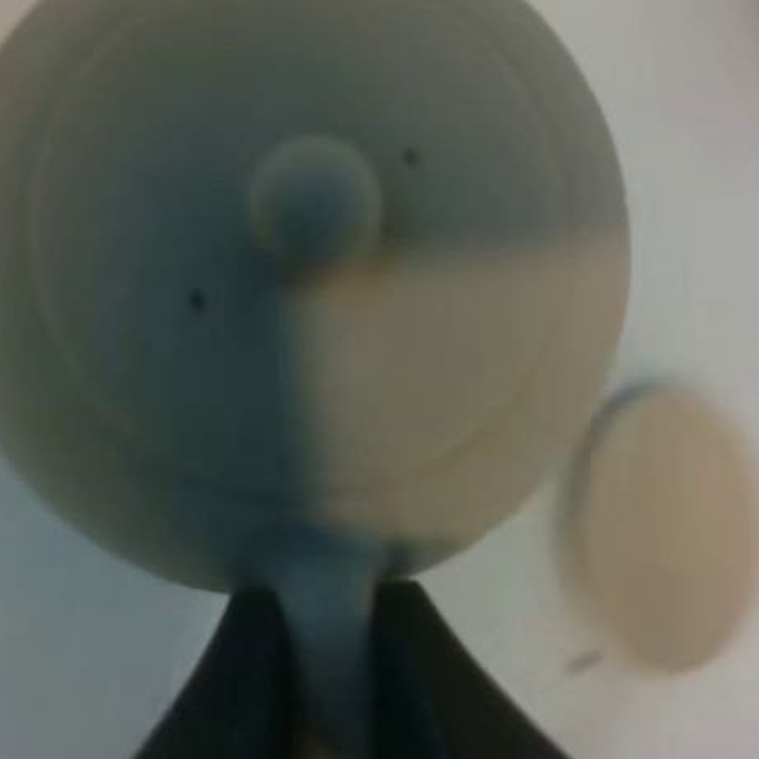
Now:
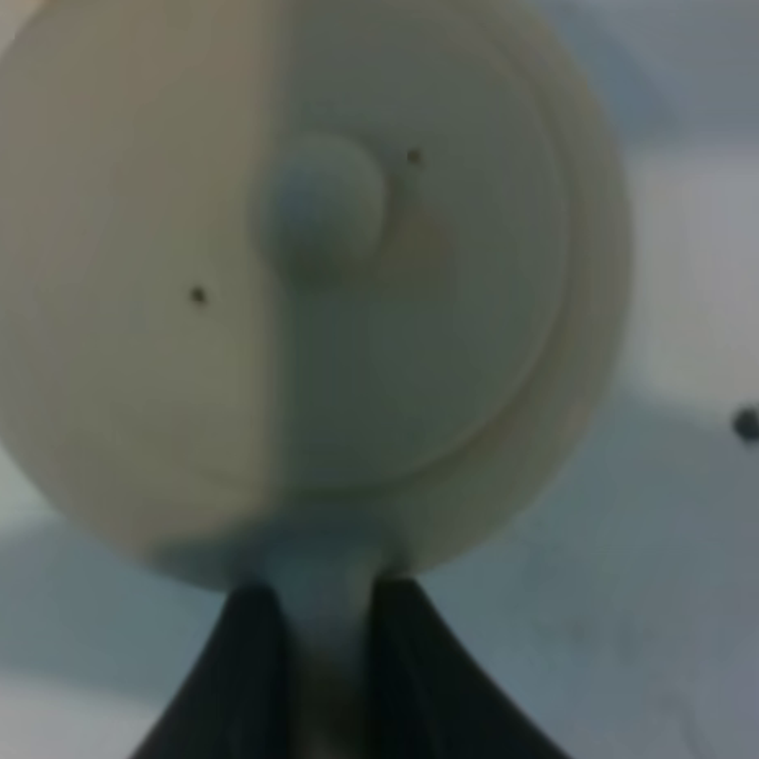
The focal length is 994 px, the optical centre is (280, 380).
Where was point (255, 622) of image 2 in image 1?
on the gripper
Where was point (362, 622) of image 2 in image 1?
on the gripper
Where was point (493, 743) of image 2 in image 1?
on the gripper
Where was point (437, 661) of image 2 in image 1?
on the gripper
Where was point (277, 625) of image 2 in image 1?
on the gripper
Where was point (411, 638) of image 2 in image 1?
on the gripper
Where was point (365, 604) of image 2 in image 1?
on the gripper
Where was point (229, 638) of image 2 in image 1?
on the gripper
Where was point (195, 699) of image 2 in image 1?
on the gripper
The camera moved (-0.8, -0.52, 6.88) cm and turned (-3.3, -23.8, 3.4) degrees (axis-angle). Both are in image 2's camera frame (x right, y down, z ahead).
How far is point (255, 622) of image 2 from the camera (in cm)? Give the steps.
Match in image 1: it moves with the camera, so can't triangulate
Estimated depth ≈ 10.4 cm
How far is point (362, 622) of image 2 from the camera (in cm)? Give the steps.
Match in image 1: it moves with the camera, so can't triangulate
Estimated depth ≈ 11.0 cm
